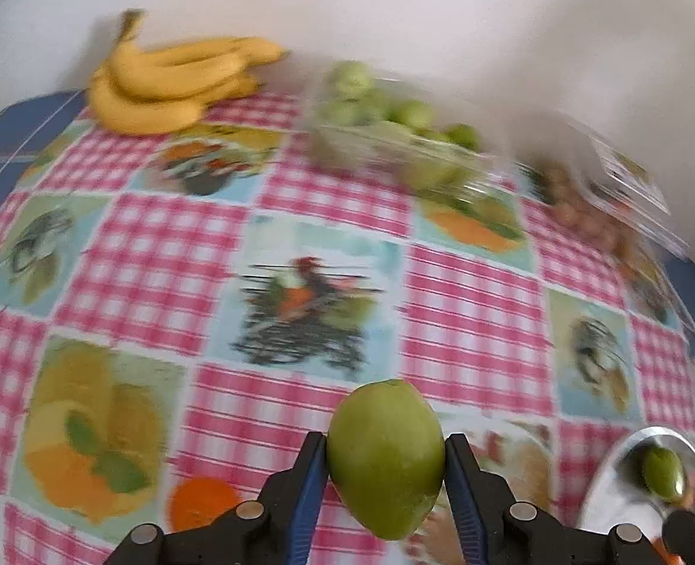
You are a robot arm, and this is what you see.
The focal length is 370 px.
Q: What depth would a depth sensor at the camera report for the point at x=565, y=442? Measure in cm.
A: 20.6
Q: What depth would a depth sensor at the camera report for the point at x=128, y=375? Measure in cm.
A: 18.5
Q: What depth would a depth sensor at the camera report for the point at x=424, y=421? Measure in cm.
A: 10.0
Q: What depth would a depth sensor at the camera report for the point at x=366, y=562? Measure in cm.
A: 15.0
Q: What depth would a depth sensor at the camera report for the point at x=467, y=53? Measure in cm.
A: 32.3
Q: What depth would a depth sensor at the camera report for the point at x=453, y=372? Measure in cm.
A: 22.3
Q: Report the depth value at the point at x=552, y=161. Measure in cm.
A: 38.4
